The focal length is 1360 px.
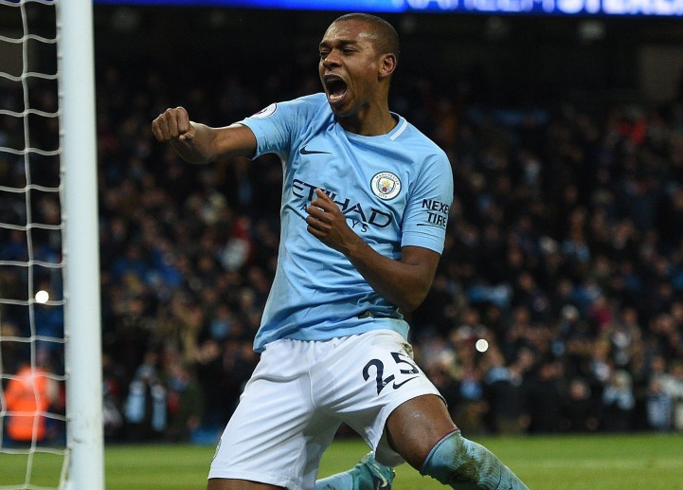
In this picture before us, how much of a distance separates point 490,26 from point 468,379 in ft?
32.0

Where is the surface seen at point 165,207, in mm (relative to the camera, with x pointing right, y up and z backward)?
(-2703, 581, -20918)

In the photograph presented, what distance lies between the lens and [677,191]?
2365 centimetres

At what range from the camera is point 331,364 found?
4.87 metres

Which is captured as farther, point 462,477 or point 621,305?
point 621,305

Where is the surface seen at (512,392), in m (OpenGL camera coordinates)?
(2.44, -2.10, -19.38)

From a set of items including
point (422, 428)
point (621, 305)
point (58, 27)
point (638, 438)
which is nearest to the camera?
point (422, 428)

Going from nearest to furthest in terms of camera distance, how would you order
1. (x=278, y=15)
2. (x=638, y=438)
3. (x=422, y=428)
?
1. (x=422, y=428)
2. (x=638, y=438)
3. (x=278, y=15)

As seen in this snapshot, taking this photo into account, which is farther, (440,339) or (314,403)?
(440,339)

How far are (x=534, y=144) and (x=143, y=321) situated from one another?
9.25 metres

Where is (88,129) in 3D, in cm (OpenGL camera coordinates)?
(-125, 57, -675)

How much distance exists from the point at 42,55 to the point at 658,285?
457 inches

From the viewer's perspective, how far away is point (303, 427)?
16.4 ft

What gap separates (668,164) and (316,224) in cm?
2084

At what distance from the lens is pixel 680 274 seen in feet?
73.5

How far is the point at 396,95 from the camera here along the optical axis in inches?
980

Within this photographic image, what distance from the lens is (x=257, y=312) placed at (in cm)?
1963

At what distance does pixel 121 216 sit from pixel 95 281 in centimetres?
1425

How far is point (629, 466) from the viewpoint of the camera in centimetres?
1166

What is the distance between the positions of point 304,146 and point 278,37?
22468 millimetres

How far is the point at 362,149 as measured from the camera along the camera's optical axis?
16.8 feet

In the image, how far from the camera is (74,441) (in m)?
6.65
